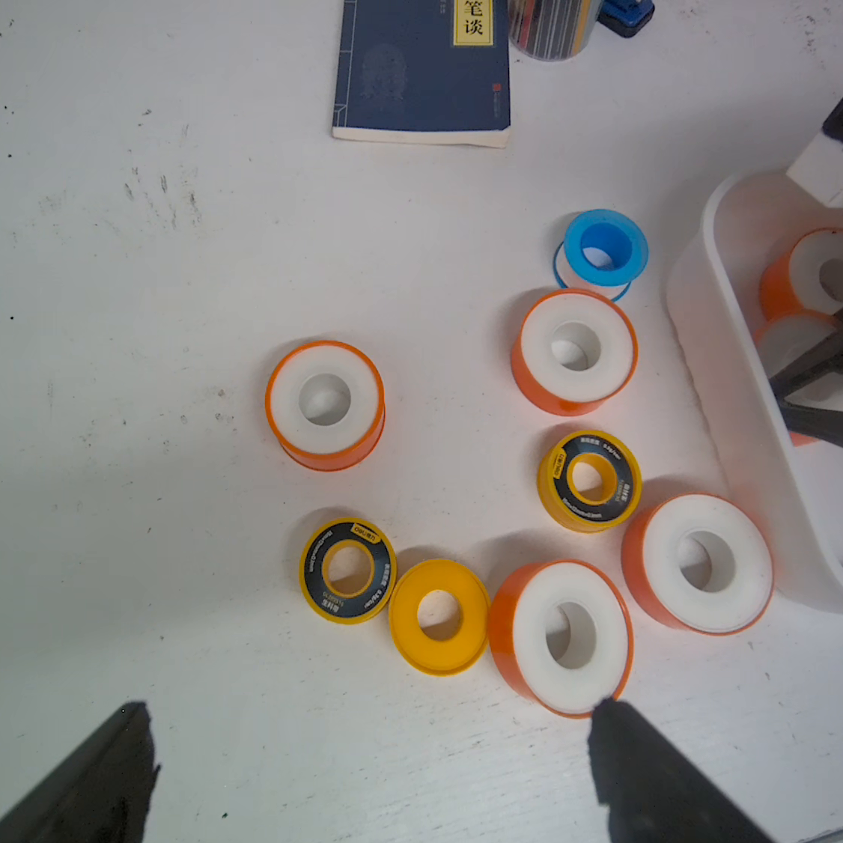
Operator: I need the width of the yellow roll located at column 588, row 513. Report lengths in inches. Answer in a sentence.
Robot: The true width of the yellow roll located at column 588, row 513 is 2.3 in.
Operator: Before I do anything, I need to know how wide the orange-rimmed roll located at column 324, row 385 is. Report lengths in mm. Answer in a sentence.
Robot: The estimated width of the orange-rimmed roll located at column 324, row 385 is 69 mm.
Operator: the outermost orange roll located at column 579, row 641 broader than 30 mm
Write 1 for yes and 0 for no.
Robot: 1
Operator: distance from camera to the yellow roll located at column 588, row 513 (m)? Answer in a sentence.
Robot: The yellow roll located at column 588, row 513 lies at roughly 0.286 m from the camera.
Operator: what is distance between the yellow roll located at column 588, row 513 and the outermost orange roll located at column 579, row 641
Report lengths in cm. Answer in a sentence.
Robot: The straight-line distance between the yellow roll located at column 588, row 513 and the outermost orange roll located at column 579, row 641 is 6.5 cm.
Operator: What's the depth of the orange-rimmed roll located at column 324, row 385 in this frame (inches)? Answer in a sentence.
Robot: The range from the camera to the orange-rimmed roll located at column 324, row 385 is 12.1 in.
